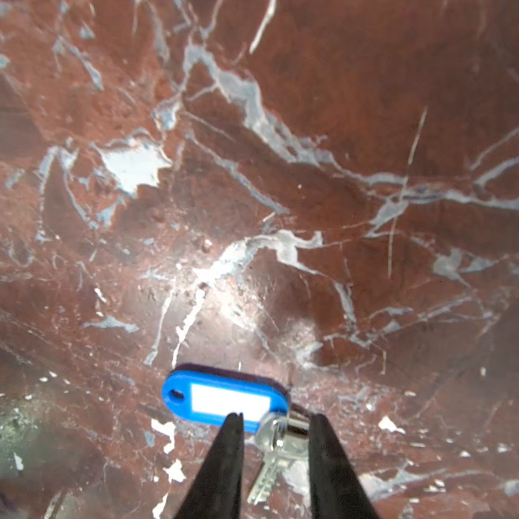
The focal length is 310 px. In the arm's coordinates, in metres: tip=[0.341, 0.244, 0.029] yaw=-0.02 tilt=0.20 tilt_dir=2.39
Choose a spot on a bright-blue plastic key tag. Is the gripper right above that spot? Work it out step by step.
Bright-blue plastic key tag: at (204, 394)
Going straight down, the gripper lands at: (283, 379)
Gap right in the picture ≈ -0.030 m
Gap up in the picture ≈ -0.008 m
Picture right, in the arm's axes = (cos(yaw), sin(yaw)) = (cos(-0.02), sin(-0.02)) = (1.000, -0.020)
Picture up, in the arm's axes = (-sin(yaw), cos(yaw)) = (0.020, 1.000)
Move = gap right × picture right + gap up × picture up = -0.030 × (1.000, -0.020) + (-0.008) × (0.020, 1.000) = (-0.030, -0.007) m
Goal = tip + move = (0.341, 0.244) + (-0.030, -0.007) = (0.311, 0.237) m
Distance to move = √((-0.030)² + (-0.007)²) = 0.031 m
Lined up (within 0.02 m)? 0.031 ≥ 0.02, so no
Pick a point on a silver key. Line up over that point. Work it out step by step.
Silver key: at (281, 436)
Going straight down, the gripper lands at: (283, 379)
Gap right in the picture ≈ 0.000 m
Gap up in the picture ≈ -0.021 m
Picture right, in the arm's axes = (cos(yaw), sin(yaw)) = (cos(-0.02), sin(-0.02)) = (1.000, -0.020)
Picture up, in the arm's axes = (-sin(yaw), cos(yaw)) = (0.020, 1.000)
Move = gap right × picture right + gap up × picture up = 0.000 × (1.000, -0.020) + (-0.021) × (0.020, 1.000) = (0.000, -0.021) m
Goal = tip + move = (0.341, 0.244) + (0.000, -0.021) = (0.341, 0.223) m
Distance to move = √(0.000² + (-0.021)²) = 0.021 m
Lined up to begin with (within 0.02 m)? 0.021 ≥ 0.02, so no
